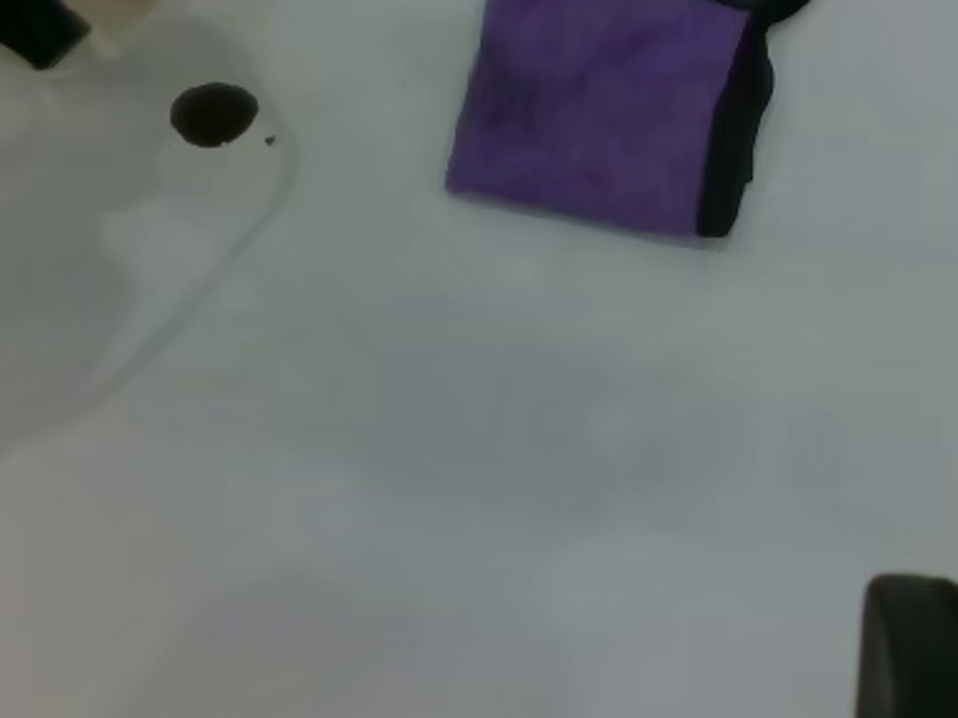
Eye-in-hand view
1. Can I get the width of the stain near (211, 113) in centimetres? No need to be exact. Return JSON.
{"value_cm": 3}
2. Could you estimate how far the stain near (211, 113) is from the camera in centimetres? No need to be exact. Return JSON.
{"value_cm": 60}
